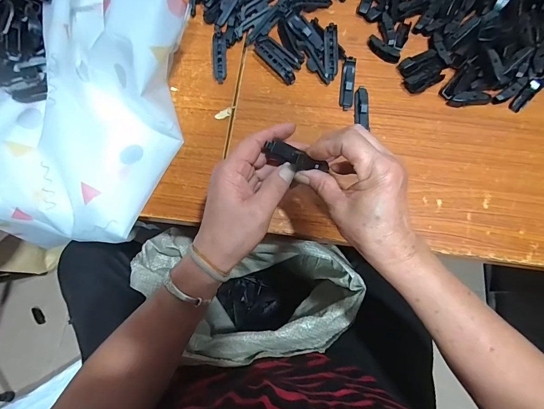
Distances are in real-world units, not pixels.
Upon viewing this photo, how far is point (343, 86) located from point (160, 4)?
0.794 ft

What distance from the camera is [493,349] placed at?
0.874ft

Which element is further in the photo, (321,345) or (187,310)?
(321,345)

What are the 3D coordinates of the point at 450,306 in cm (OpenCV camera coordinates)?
(14.9, 8.5, 27.2)

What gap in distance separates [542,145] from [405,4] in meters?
0.267

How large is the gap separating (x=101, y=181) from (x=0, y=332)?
853 millimetres

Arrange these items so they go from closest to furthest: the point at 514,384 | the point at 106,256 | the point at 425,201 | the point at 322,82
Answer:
1. the point at 514,384
2. the point at 425,201
3. the point at 322,82
4. the point at 106,256

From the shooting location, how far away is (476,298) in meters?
0.280

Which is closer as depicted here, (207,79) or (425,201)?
(425,201)

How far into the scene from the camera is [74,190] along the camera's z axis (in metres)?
0.402

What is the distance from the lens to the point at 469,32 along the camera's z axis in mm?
445

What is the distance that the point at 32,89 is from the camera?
44.3 centimetres

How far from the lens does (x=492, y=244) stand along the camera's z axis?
0.394m

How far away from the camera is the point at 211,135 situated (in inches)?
17.43

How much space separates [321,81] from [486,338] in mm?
356

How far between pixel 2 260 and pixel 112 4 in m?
0.720

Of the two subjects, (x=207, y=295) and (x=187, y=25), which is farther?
(x=187, y=25)

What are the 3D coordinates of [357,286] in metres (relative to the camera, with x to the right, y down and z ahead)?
(0.121, 0.118, 0.465)

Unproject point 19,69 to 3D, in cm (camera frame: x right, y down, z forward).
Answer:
(-34.0, -18.1, 43.8)

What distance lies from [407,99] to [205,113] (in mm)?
278

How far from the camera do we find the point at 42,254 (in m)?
0.859

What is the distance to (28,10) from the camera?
426 mm

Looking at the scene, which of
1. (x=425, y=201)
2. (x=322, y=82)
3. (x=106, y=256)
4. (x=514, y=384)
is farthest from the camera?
(x=106, y=256)
